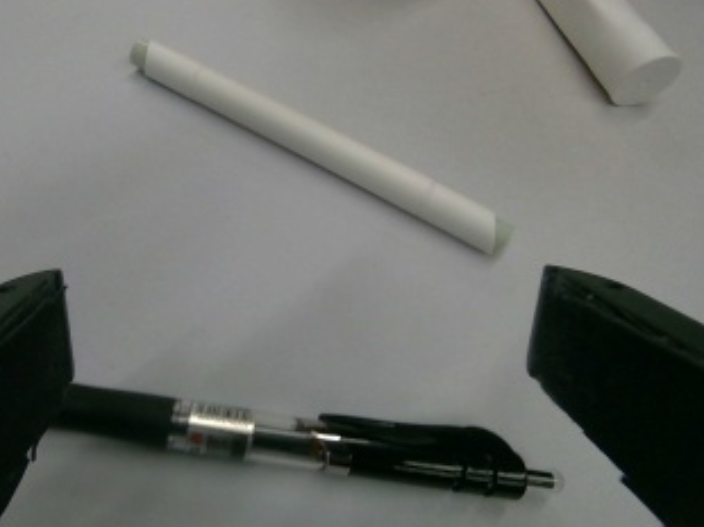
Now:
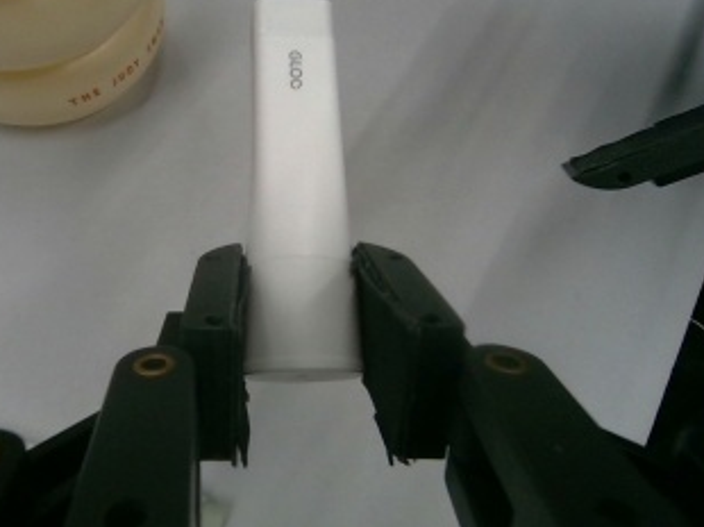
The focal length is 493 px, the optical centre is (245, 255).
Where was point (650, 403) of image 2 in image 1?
out of view
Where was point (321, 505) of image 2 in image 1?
[597, 267]
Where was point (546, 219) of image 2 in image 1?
out of view
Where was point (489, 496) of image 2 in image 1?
on the gripper
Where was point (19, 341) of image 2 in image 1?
[316, 83]
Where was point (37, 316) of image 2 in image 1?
[333, 72]
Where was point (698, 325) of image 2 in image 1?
out of view
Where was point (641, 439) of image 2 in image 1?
out of view
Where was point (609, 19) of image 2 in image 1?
out of view
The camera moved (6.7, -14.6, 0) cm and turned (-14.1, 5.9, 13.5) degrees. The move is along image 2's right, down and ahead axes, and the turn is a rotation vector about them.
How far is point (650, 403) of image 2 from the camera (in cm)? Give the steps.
Same point in image 1: out of view, so can't triangulate
Estimated depth ≈ 18.7 cm
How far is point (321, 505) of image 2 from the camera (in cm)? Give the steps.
Same point in image 1: (597, 267)
Lens distortion: small
Corrected for the turn = (597, 267) rotated by (14.1, -5.9, -13.5) degrees = (518, 72)
Parallax in y = 72 − 505 = -433 px
Pixels from centre = 72 − 255 = -183 px
Depth = (focal length × move down − pixels from centre × move ahead) ÷ parallax = (493 × (-14.6) − (-183) × 0) ÷ (-433) = (-7197.8 − 0) ÷ (-433) = -7197.8 ÷ (-433) = 16.6 cm
